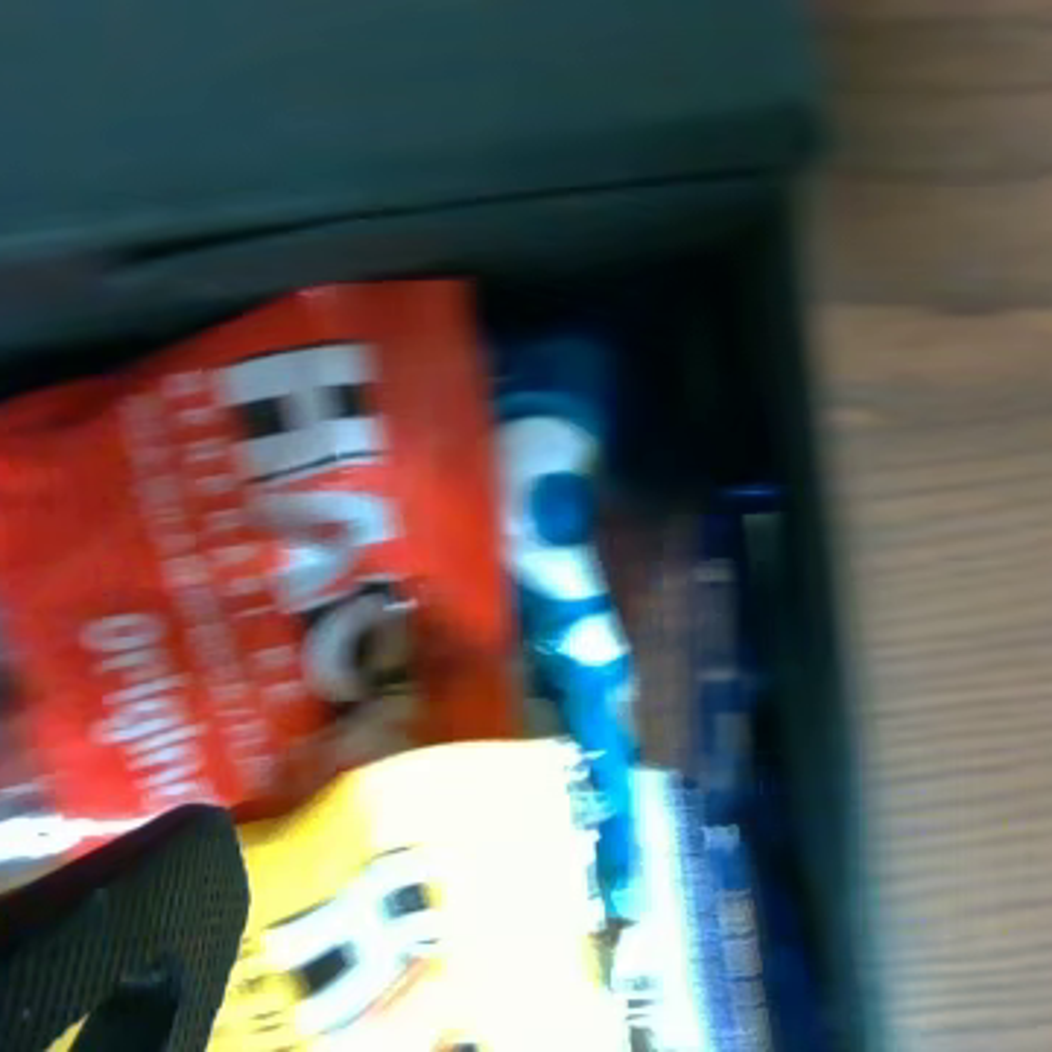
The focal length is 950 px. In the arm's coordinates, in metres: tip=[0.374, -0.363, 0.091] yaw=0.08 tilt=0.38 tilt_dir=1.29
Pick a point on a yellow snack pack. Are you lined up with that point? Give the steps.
Yellow snack pack: pixel (425, 916)
Going straight down, the gripper lands at: (615, 711)
Gap right in the image ~ -0.027 m
Gap up in the image ~ -0.022 m
Image right, in the arm's axes = (cos(yaw), sin(yaw)) = (cos(0.08), sin(0.08)) = (0.997, 0.080)
Image up, in the arm's axes = (-sin(yaw), cos(yaw)) = (-0.080, 0.997)
Move = gap right * image right + gap up * image up = -0.027 * (0.997, 0.080) + (-0.022) * (-0.080, 0.997) = (-0.025, -0.024) m
New position = tip + move = (0.374, -0.363) + (-0.025, -0.024) = (0.349, -0.387) m
Distance to move = sqrt((-0.025)**2 + (-0.024)**2) = 0.035 m
Lined up (within 0.02 m)? 0.035 >= 0.02, so no
